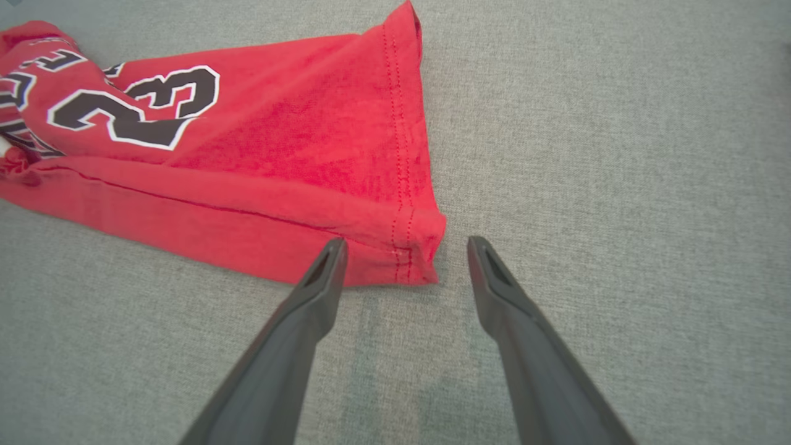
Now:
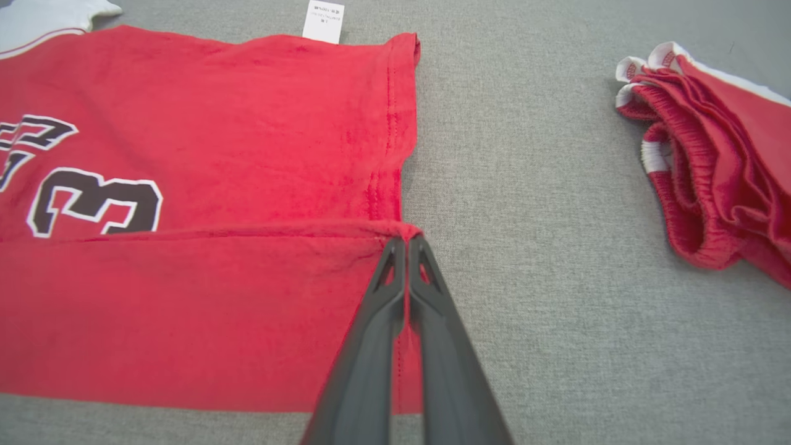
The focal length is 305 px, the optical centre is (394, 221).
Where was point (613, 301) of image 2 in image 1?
out of view
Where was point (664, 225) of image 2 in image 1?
out of view
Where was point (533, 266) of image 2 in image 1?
[714, 234]
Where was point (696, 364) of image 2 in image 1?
out of view
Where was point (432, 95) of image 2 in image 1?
[587, 50]
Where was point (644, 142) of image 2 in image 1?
out of view
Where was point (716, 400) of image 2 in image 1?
out of view
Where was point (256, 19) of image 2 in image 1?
out of view
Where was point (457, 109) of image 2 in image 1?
[617, 65]
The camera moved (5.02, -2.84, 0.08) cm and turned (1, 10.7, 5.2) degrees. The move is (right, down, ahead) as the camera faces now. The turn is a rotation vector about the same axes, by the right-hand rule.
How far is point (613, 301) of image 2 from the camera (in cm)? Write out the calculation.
Same point in image 1: out of view, so can't triangulate
Depth ≈ 16.1 cm
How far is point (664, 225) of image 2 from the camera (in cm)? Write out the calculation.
Same point in image 1: out of view, so can't triangulate
Depth ≈ 18.0 cm
